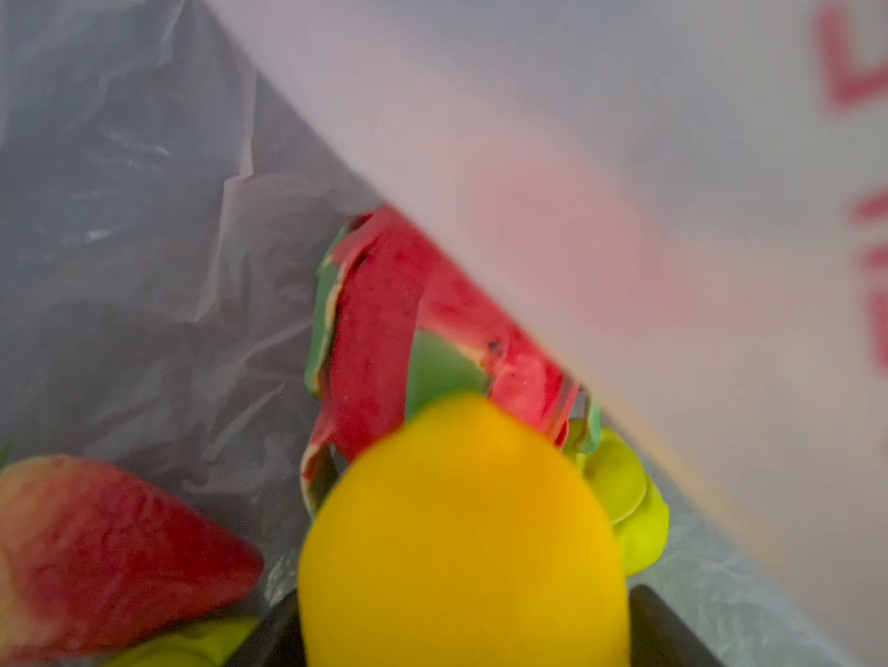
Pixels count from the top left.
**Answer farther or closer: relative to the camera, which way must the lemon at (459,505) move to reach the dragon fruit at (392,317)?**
farther

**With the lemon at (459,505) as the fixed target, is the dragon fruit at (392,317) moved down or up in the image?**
down

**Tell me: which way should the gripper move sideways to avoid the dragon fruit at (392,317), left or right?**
right

